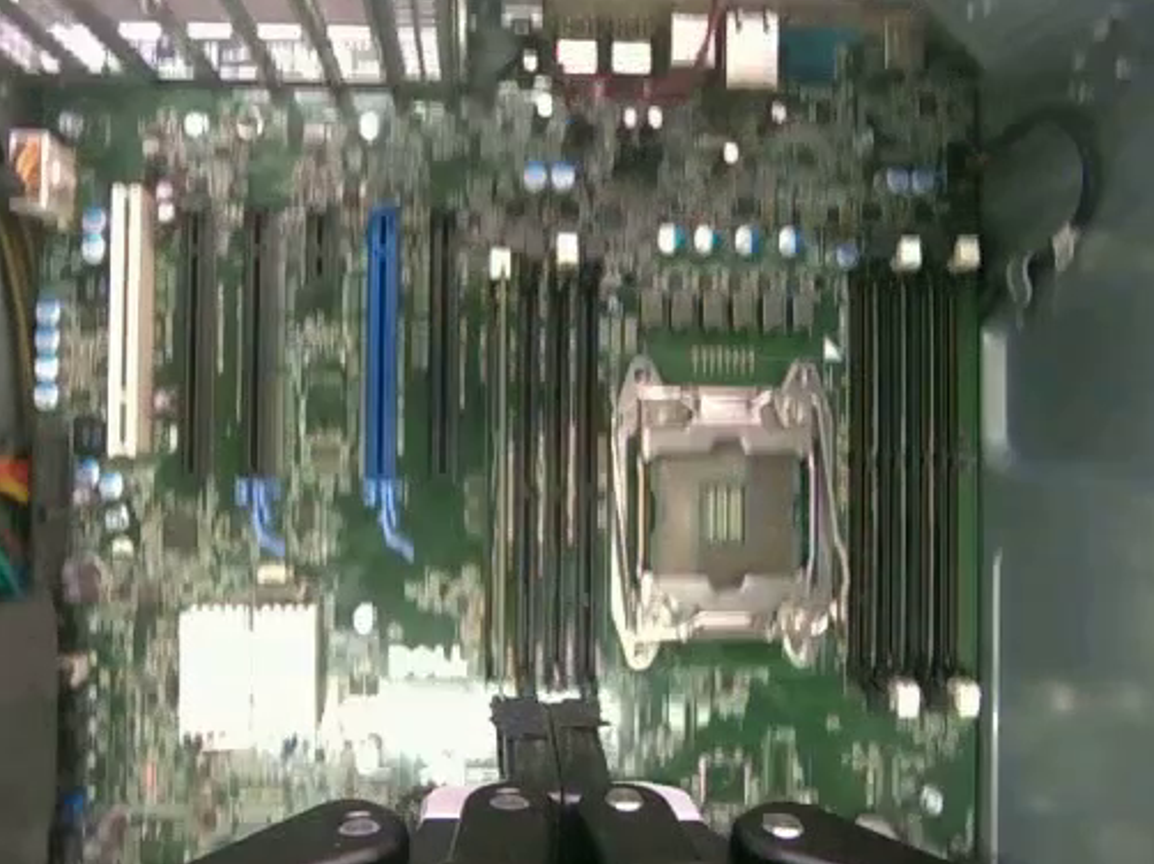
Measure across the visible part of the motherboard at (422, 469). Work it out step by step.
Actual size ≈ 30.4 cm
Edges: (74, 487), (974, 442)
Apparent size = sqrt((974 - 74)^2 + (487 - 442)^2) = 901 px
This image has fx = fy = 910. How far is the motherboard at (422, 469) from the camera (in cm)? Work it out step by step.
Distance from the camera = focal length * actual size / apparent size = 910 * 30.4 / 901 = 30.7 cm
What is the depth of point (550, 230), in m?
0.308
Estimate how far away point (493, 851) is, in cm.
8.8
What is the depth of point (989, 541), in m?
0.310
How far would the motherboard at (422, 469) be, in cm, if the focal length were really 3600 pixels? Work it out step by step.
Distance from the camera = focal length * actual size / apparent size = 3600 * 30.4 / 901 = 121.5 cm
